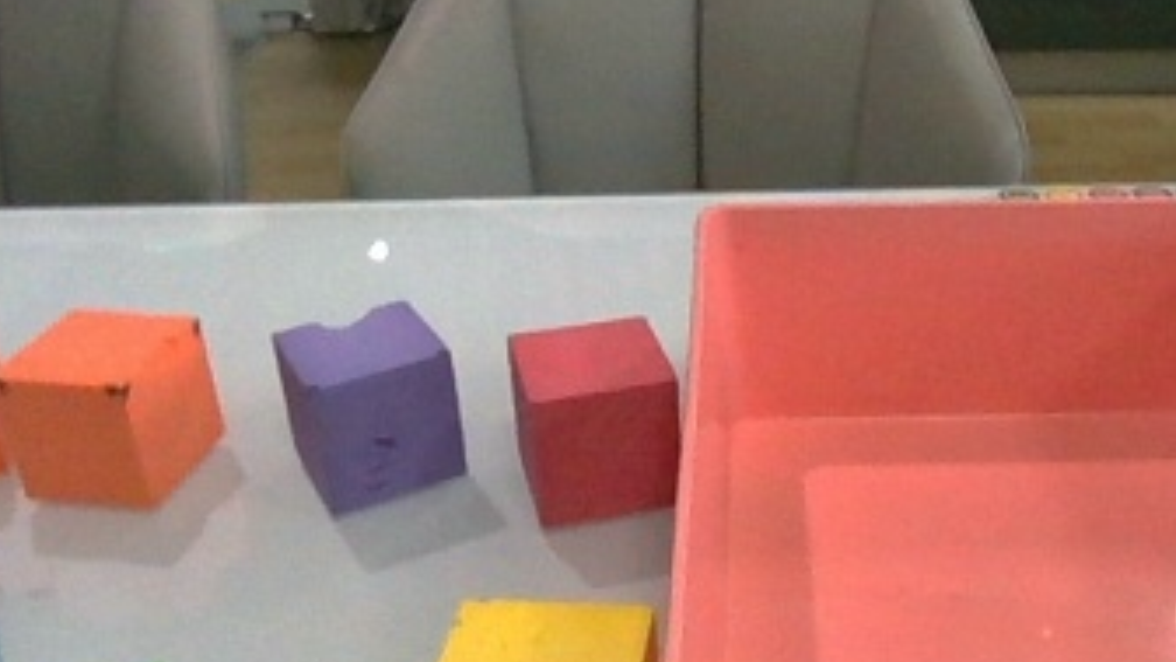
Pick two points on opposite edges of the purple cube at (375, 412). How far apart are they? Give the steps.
Physical size ≈ 7.4 cm
Edge pixels: (353, 323), (397, 497)
Size in pixels = √((397 - 353)² + (497 - 323)²) = 179 px
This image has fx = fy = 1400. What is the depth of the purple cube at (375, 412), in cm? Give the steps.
Distance from the camera = focal length × physical size / size in pixels = 1400 × 7.4 / 179 = 57.9 cm
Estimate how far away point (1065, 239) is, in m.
0.589
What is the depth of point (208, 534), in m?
0.570
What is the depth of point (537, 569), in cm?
54.5
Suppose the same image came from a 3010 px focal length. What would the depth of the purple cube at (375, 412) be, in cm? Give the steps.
Distance from the camera = focal length × physical size / size in pixels = 3010 × 7.4 / 179 = 124.4 cm
